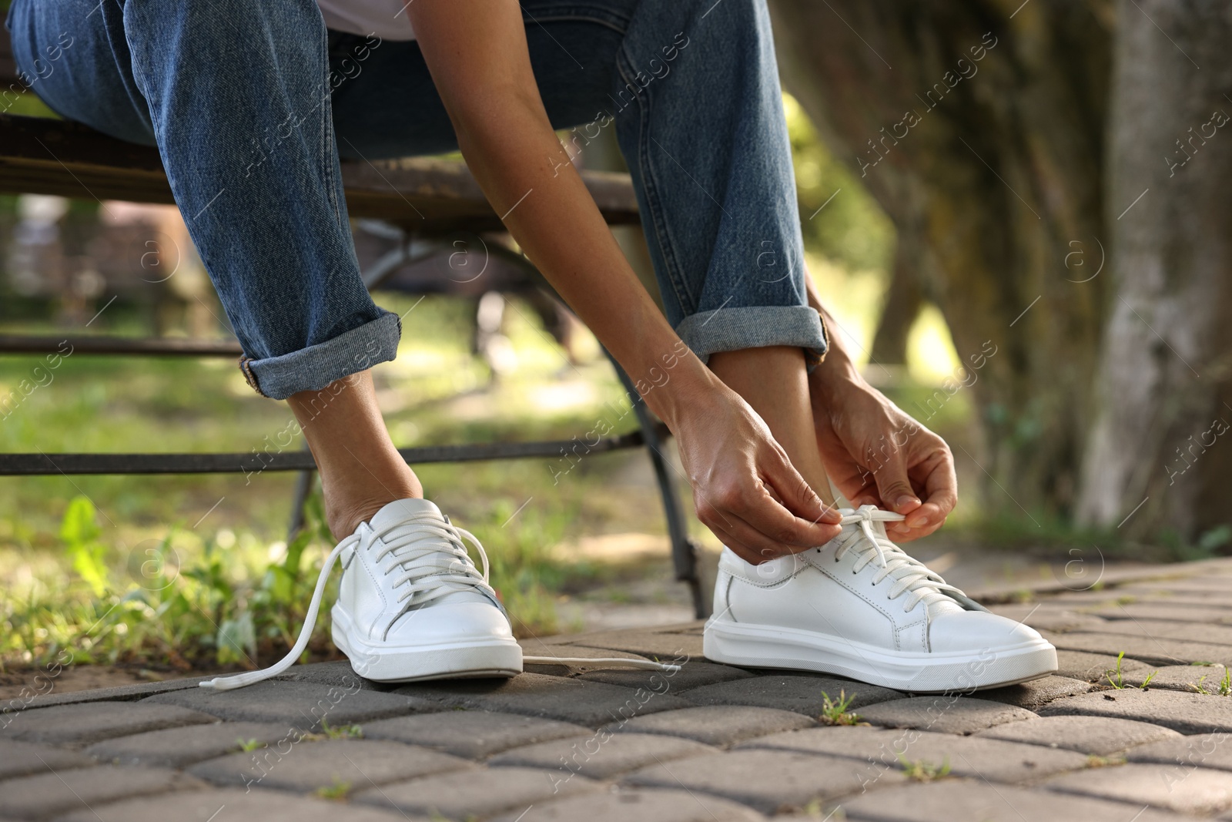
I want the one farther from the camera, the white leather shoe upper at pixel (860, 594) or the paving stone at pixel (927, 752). white leather shoe upper
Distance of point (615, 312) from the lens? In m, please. 1.30
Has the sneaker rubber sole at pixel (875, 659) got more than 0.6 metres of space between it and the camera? Yep
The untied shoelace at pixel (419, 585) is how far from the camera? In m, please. 1.29
